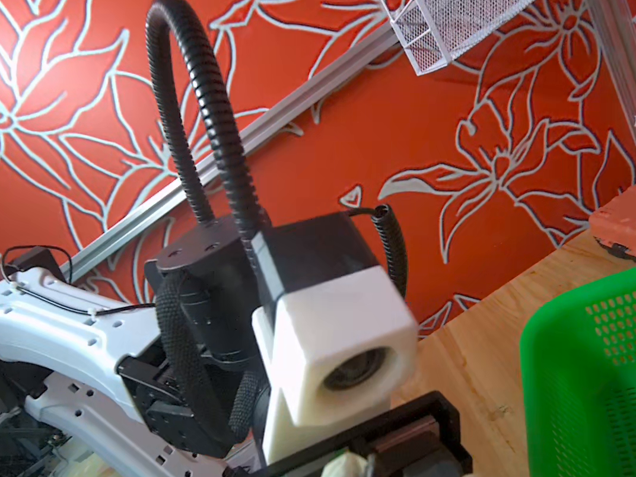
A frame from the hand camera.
From the viewpoint, the surface at <257, 1> is farther than the surface at <522, 317> by approximately 10.5 centimeters.
The estimated depth of the surface at <1, 368> from the camera is 38.4 centimeters.
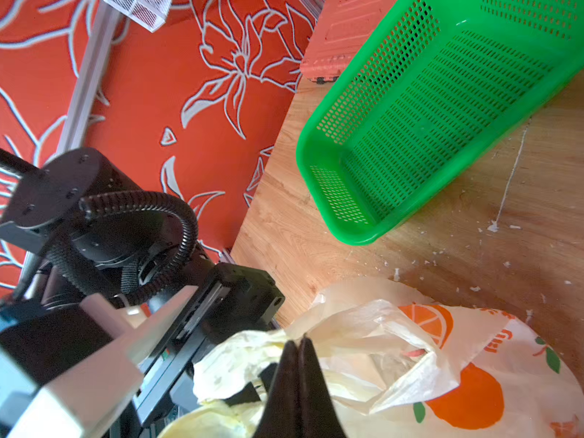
From the viewpoint, the surface at <419, 178> is farther than the surface at <276, 395> by approximately 31.5 centimeters.
The estimated depth of the surface at <551, 56> from the camera is 29.1 centimeters.
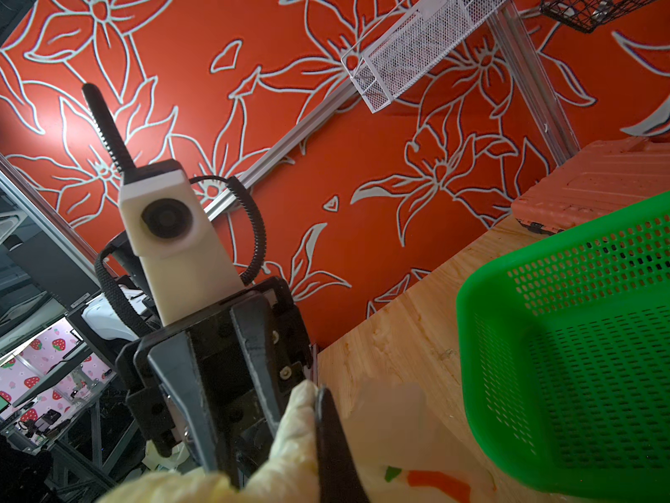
From the viewpoint, the surface at <103, 93> is farther than the surface at <548, 272> by approximately 17.9 centimeters.
The estimated depth of the surface at <304, 156> from the camera is 63.9 centimeters.
